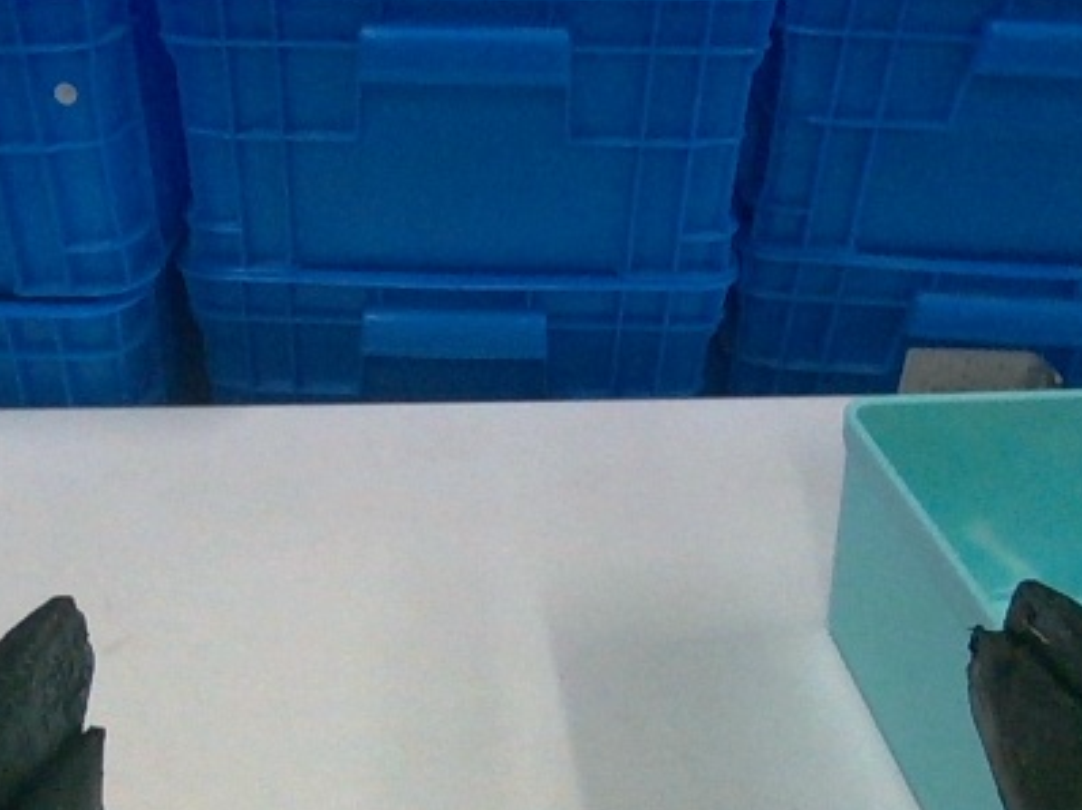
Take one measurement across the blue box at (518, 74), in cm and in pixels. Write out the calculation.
True size ≈ 28.9 cm
Edges: (180, 74), (751, 74)
Size in pixels = 751 - 180 = 571 px
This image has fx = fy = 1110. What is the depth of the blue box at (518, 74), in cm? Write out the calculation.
Distance from the camera = focal length * true size / size in pixels = 1110 * 28.9 / 571 = 56.2 cm
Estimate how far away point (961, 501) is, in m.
0.432
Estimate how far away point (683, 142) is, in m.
0.573
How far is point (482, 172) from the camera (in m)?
0.581
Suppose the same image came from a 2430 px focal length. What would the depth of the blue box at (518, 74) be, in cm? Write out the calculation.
Distance from the camera = focal length * true size / size in pixels = 2430 * 28.9 / 571 = 123.0 cm
